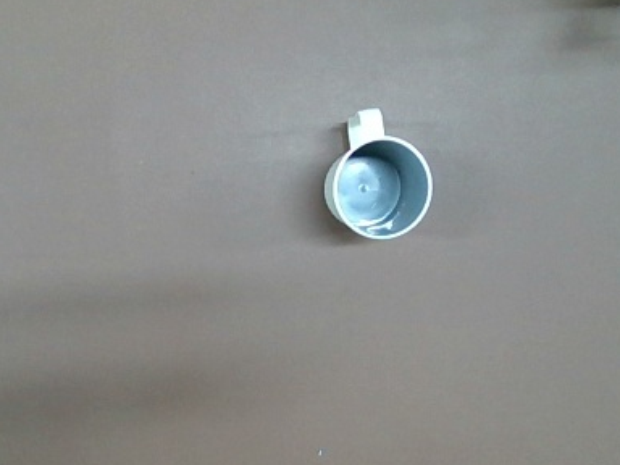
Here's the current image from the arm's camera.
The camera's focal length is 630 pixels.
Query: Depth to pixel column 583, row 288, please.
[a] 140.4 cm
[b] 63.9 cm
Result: [b]
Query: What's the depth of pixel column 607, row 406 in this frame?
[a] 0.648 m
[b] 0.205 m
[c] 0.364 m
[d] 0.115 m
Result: [a]
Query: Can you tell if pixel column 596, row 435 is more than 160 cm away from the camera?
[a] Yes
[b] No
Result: [b]
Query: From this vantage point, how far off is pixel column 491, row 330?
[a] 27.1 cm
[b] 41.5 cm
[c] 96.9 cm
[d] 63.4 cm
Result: [d]
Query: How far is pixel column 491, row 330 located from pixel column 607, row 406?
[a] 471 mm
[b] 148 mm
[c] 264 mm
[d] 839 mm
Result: [b]
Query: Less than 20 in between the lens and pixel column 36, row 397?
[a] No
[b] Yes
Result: [a]
